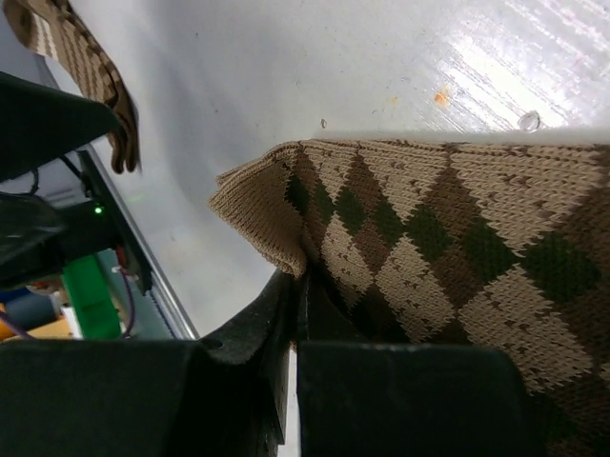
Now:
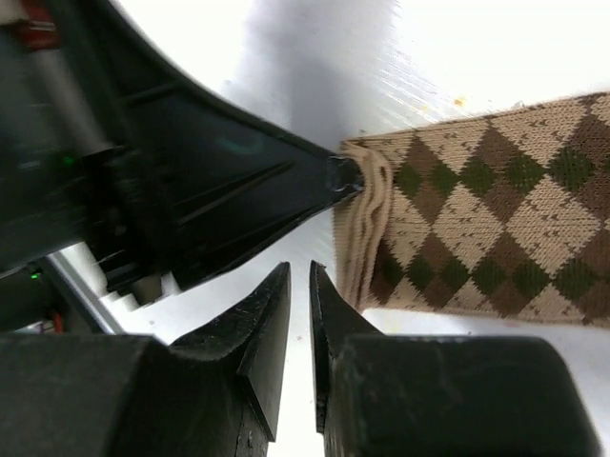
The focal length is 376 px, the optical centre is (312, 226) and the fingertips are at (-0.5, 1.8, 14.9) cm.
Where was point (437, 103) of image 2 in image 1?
[411, 95]
